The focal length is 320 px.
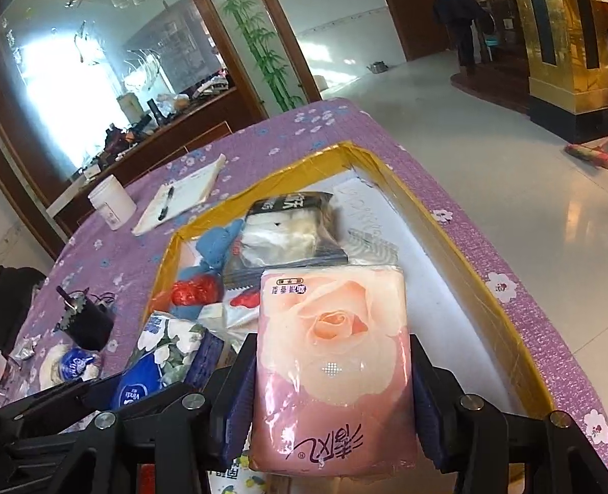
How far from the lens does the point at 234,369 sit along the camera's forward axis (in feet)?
0.31

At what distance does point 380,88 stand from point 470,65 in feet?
3.84

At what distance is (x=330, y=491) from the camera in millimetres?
120

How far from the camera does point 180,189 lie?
611mm

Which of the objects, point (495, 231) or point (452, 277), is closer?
point (452, 277)

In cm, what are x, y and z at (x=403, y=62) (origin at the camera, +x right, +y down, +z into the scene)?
(146.2, -287.6, 406.1)

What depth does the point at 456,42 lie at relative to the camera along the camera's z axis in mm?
2313

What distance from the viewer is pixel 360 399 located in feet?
0.29

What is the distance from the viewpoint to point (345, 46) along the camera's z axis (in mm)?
3820

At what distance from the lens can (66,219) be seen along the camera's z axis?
4.451 ft

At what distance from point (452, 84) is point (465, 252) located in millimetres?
3271

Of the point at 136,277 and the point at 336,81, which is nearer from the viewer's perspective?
the point at 136,277

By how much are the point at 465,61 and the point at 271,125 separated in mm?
2849

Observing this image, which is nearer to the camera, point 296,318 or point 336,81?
point 296,318

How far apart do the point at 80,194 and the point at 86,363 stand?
4.613 feet

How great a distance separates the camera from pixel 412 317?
0.18 m

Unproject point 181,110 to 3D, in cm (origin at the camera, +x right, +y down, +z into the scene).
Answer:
(-56.2, -61.7, 125.2)

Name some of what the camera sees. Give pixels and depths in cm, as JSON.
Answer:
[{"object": "yellow-rimmed box", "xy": [503, 315], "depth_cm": 10.8}, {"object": "pink rose tissue pack", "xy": [332, 366], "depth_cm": 9.6}, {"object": "blue tissue pack", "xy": [166, 361], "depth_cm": 14.2}]
